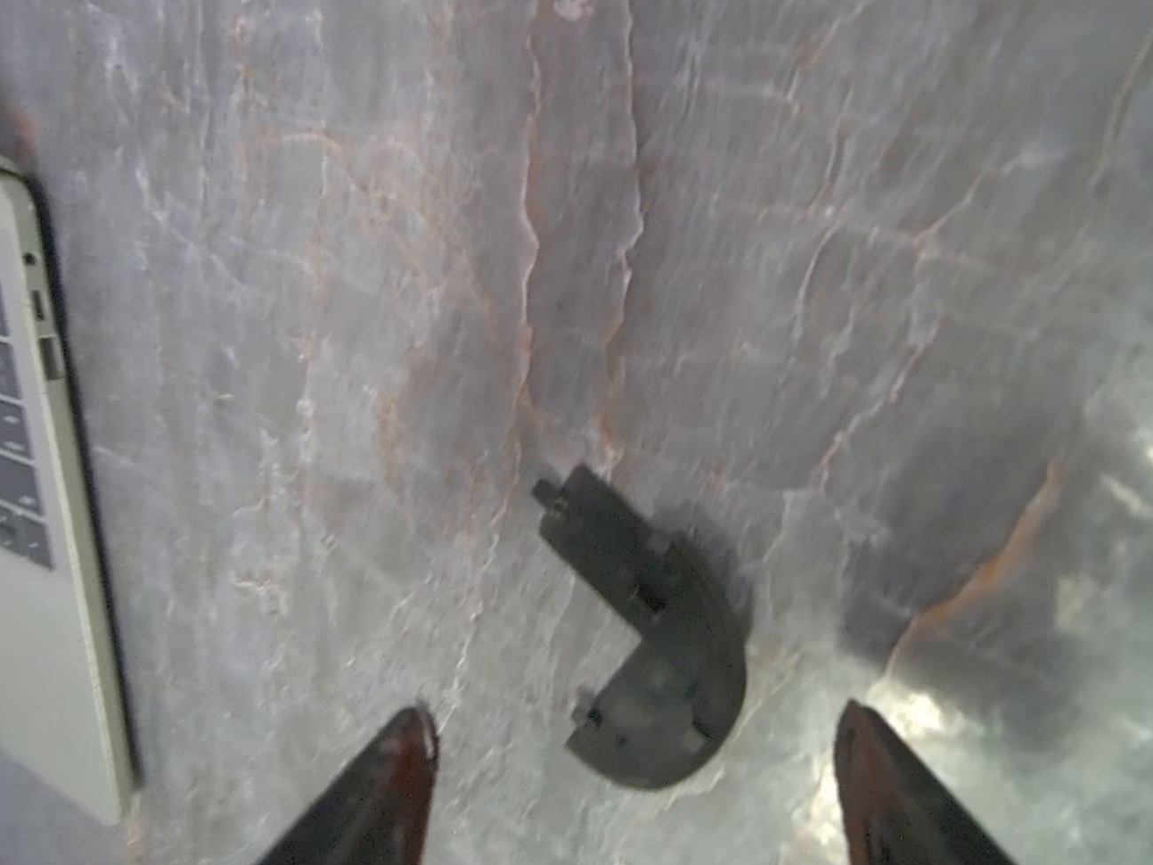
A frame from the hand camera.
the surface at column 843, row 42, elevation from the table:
0.0 in
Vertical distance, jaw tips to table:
1.1 in
